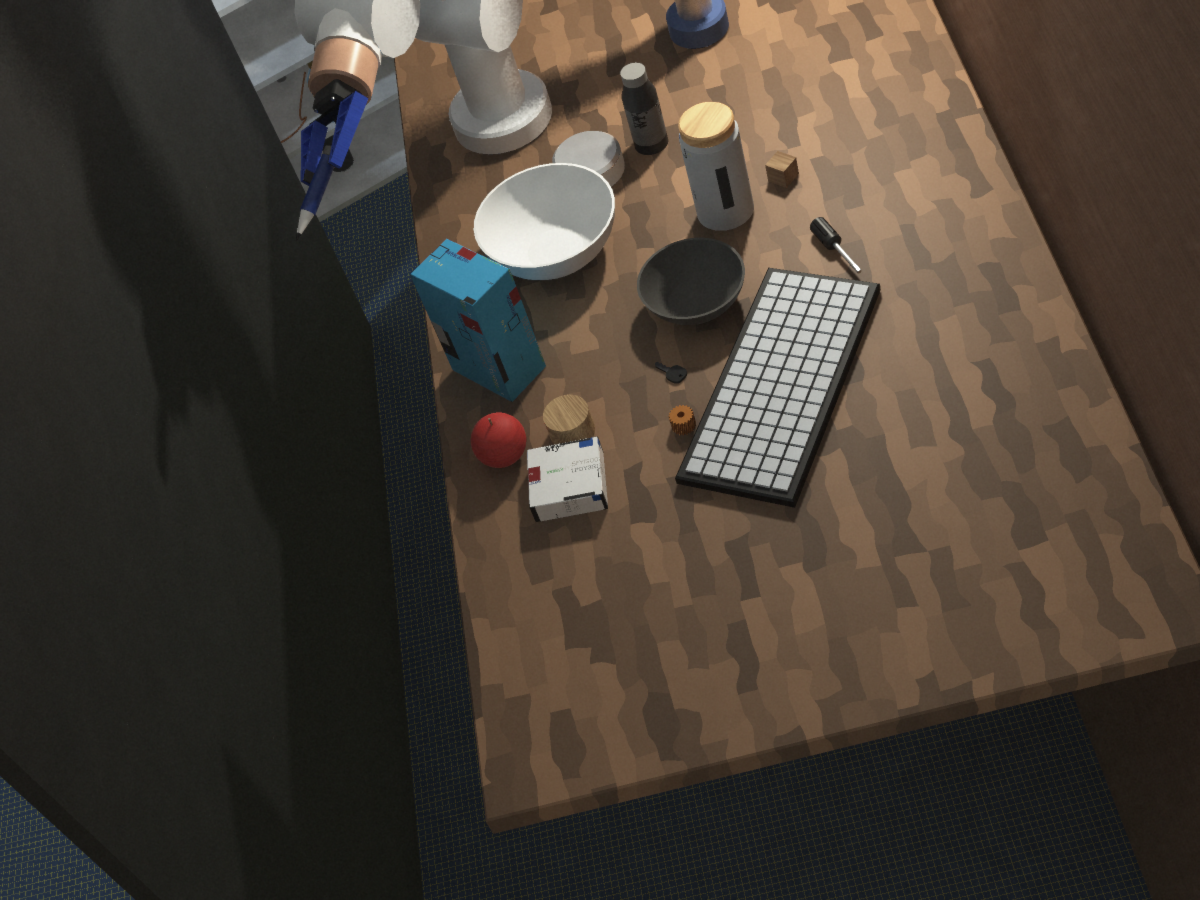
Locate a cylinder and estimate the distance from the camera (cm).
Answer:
(568, 419), 179.0 cm

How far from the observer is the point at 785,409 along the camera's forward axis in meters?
1.756

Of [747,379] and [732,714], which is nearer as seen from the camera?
[732,714]

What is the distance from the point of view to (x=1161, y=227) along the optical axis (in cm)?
143.5

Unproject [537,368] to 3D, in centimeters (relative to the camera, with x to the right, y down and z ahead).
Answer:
(-7.0, -9.1, 187.7)

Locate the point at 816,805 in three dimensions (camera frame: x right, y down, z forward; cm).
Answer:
(32.1, 52.7, 248.9)

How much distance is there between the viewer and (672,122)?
2091mm

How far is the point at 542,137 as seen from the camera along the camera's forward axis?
6.981ft

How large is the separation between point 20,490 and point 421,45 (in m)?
1.038

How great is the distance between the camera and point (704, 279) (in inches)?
75.25

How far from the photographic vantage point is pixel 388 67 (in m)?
3.478

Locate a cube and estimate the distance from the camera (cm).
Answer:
(782, 169), 196.0 cm

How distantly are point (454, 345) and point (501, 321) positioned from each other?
0.089 metres

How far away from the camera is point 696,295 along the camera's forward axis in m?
1.900

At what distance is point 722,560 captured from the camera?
1.679 meters

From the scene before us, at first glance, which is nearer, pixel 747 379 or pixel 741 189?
pixel 747 379

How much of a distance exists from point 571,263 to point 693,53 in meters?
0.423

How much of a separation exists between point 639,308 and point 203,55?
1.003 metres

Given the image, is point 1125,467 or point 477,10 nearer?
point 1125,467
